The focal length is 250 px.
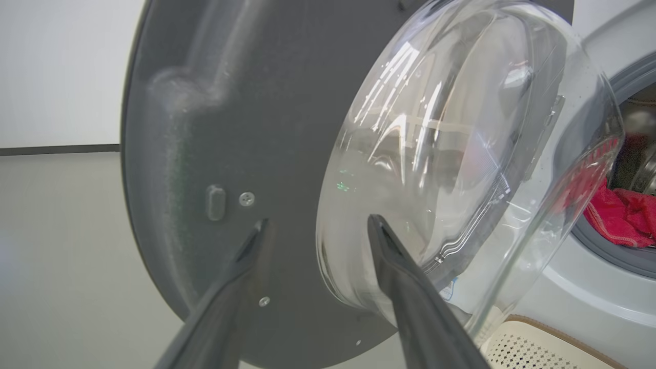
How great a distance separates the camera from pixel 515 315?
1.498ft

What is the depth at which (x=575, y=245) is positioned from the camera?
0.388m

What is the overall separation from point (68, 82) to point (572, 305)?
1585 mm

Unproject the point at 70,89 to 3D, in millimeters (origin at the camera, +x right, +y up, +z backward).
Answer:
(-970, 345, -909)

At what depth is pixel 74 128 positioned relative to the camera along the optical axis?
3.198 ft

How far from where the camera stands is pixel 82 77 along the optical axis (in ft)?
2.941

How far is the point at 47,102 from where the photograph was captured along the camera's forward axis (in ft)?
3.002

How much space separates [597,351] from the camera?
0.396 metres

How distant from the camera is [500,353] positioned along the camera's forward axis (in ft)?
1.585

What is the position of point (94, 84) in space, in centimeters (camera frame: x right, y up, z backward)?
(-87.5, 36.0, -91.3)

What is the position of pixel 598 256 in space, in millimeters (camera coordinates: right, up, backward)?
(431, -121, -375)

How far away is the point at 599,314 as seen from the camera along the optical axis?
388 millimetres

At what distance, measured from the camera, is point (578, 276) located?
0.393 m
